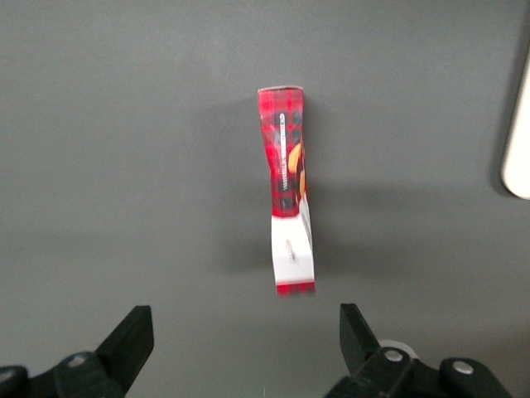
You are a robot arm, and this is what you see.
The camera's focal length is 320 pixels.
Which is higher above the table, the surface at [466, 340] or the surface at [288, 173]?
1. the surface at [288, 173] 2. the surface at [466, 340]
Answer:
1
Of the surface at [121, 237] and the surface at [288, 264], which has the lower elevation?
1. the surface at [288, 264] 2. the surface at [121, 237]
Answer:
2
